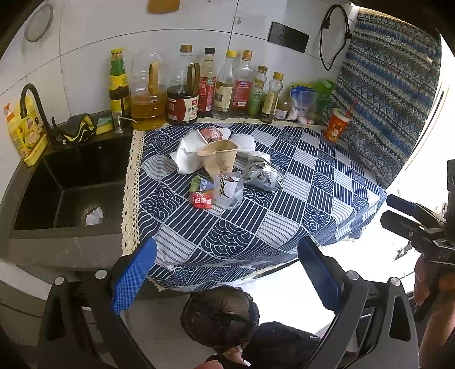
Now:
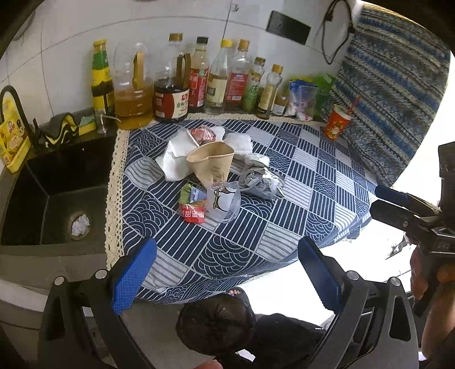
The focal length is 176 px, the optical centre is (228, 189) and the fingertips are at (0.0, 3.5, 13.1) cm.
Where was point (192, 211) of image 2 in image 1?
[201, 197]
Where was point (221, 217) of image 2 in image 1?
[226, 204]
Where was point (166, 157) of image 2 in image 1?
[179, 153]
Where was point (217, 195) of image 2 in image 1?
[222, 183]
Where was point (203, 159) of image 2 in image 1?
[211, 153]
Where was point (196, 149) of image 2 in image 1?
[206, 146]
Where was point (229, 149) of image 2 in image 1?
[233, 146]
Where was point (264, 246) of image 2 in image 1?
[265, 230]
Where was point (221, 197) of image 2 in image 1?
[226, 185]
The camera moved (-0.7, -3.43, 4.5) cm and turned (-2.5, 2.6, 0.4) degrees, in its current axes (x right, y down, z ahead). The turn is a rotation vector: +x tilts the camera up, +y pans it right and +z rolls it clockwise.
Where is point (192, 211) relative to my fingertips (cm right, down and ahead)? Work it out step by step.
In image 1: (201, 197)
Lens distortion: small
Without the rotation = (201, 197) rotated by (2.5, -2.6, -0.4) degrees = (193, 190)
Shift in y = 190 - 211 = -21 px
Pixels from centre = 190 - 189 = 1 px
Depth = (focal length × move down - pixels from centre × move ahead) / shift = (176 × (-3.43) - 1 × 4.5) / (-21) = (-603.68 - 4.5) / (-21) = -608.18 / (-21) = 29.0 cm
Right of the camera = (x - centre x) × depth / focal length = (192 - 228) × 29.0 / 176 = -5.9 cm
Down from the camera = (y - centre y) × depth / focal length = (211 - 189) × 29.0 / 176 = 3.6 cm
From the fingertips = (right, down, depth) - fingertips = (-5.9, 3.6, 29.0) - (0.0, 3.5, 13.1) = (-5.9, 0.1, 15.9) cm
Between the fingers? no
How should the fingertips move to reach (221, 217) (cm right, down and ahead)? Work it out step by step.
In image 1: (226, 204)
Lens distortion: small
Without the rotation = (226, 204) rotated by (2.5, -2.6, -0.4) degrees = (218, 196)
Shift in y = 196 - 217 = -21 px
Pixels from centre = 196 - 189 = 7 px
Depth = (focal length × move down - pixels from centre × move ahead) / shift = (176 × (-3.43) - 7 × 4.5) / (-21) = (-603.68 - 31.5) / (-21) = -635.18 / (-21) = 30.2 cm
Right of the camera = (x - centre x) × depth / focal length = (221 - 228) × 30.2 / 176 = -1.2 cm
Down from the camera = (y - centre y) × depth / focal length = (217 - 189) × 30.2 / 176 = 4.8 cm
From the fingertips = (right, down, depth) - fingertips = (-1.2, 4.8, 30.2) - (0.0, 3.5, 13.1) = (-1.2, 1.3, 17.1) cm
Between the fingers? no
